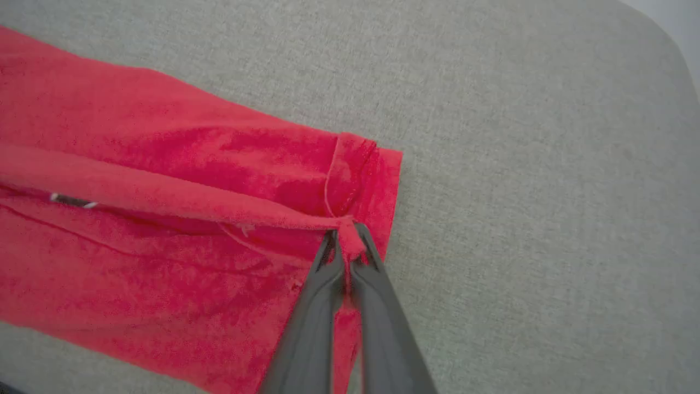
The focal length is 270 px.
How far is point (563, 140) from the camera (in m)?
0.178
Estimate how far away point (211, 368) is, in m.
0.125
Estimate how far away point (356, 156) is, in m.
0.143
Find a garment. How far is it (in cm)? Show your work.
Pixel: (195, 275)
Edge pixels: (122, 359), (207, 93)
Apparent size = √((207 − 122)² + (359 − 93)²) = 279 px
True size ≈ 14.4 cm
Depth = focal length × true size ÷ apparent size = 270 × 14.4 ÷ 279 = 13.9 cm
